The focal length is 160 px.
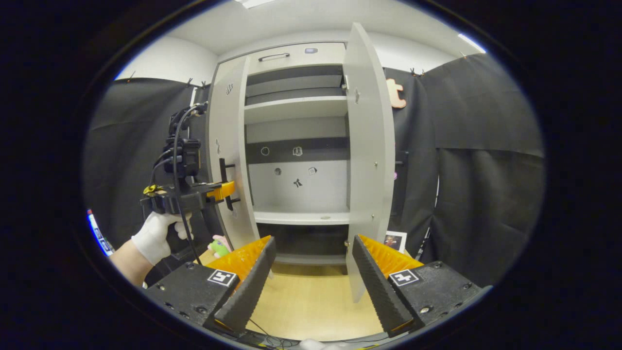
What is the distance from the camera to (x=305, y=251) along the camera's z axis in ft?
2.170

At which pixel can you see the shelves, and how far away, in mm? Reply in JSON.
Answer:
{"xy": [301, 216], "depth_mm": 576}

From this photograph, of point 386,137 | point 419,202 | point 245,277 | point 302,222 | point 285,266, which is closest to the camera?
point 245,277

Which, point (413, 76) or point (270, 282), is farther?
point (413, 76)

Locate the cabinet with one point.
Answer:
[296, 53]

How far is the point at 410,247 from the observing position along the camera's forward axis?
1.050 meters

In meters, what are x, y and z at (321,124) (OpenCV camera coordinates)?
(0.042, -0.284, 0.676)

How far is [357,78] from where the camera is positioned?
251mm

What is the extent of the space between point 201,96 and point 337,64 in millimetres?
1116

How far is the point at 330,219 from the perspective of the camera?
51.9 centimetres

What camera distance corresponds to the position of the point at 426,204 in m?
0.930

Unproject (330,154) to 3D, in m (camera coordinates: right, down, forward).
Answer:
(0.083, -0.129, 0.713)

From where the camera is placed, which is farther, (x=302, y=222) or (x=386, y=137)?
(x=302, y=222)

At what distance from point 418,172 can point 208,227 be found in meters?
1.710

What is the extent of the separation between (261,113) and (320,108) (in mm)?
212

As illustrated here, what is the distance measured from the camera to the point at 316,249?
0.670m

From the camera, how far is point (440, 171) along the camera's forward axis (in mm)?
822

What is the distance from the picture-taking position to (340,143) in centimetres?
69.3

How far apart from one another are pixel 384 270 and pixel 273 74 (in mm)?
612
